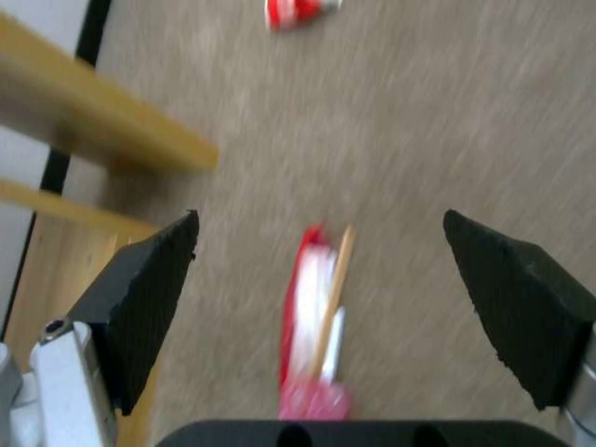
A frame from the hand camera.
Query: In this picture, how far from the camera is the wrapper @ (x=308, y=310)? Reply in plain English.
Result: The z-distance from the camera to the wrapper @ (x=308, y=310) is 27.6 cm.
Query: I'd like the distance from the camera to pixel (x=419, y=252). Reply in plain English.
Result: The depth of pixel (x=419, y=252) is 26.4 cm.
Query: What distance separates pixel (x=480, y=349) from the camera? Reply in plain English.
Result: Pixel (x=480, y=349) has a depth from the camera of 22.6 cm.
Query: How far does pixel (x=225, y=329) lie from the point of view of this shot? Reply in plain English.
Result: The distance from the camera to pixel (x=225, y=329) comes out to 38.6 cm.
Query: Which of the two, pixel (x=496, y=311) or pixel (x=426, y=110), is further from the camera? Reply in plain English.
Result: When pixel (x=496, y=311) and pixel (x=426, y=110) are compared by camera distance, the farther is pixel (x=426, y=110).
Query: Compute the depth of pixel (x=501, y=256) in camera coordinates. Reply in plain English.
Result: The depth at pixel (x=501, y=256) is 8.9 cm.
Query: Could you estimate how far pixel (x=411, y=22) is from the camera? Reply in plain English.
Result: The distance between the lens and pixel (x=411, y=22) is 30.9 cm.
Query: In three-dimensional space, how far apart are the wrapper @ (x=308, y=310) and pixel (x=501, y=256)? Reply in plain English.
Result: distance from the wrapper @ (x=308, y=310) to pixel (x=501, y=256) is roughly 20.1 cm
